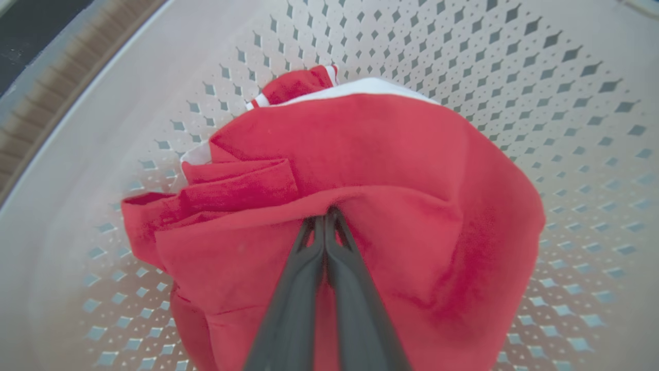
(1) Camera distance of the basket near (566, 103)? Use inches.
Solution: 5.1 in, roughly.
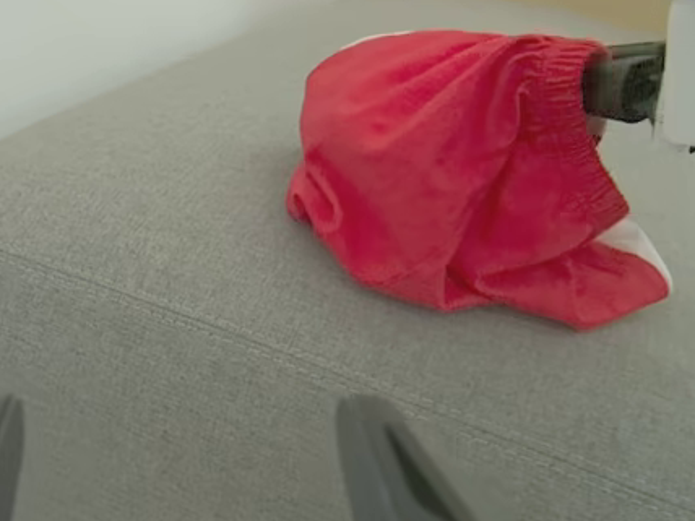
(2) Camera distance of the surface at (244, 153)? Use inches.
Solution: 19.7 in, roughly.
